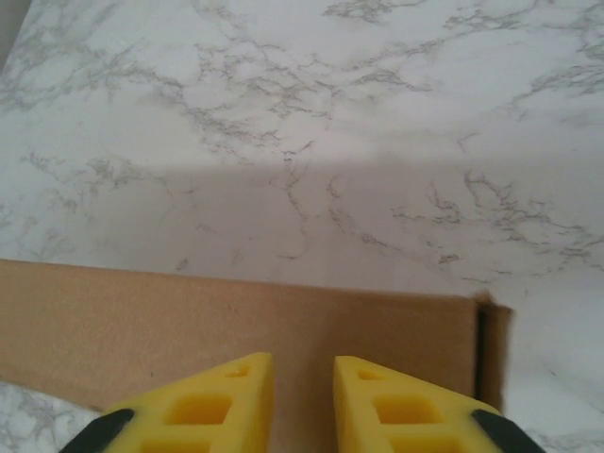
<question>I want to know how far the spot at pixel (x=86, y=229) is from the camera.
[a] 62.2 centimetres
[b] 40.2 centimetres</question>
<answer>[b]</answer>
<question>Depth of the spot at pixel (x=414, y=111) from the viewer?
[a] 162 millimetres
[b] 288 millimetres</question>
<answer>[b]</answer>
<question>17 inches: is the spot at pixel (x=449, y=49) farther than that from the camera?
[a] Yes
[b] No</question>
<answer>[b]</answer>
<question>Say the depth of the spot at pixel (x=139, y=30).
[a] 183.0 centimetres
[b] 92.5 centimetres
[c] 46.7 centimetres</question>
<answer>[c]</answer>
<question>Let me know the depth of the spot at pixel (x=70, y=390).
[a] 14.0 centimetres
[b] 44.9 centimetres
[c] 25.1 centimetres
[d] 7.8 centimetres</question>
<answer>[a]</answer>
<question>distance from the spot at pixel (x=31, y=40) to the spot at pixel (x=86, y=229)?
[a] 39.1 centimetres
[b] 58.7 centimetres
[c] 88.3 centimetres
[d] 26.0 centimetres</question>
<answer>[a]</answer>
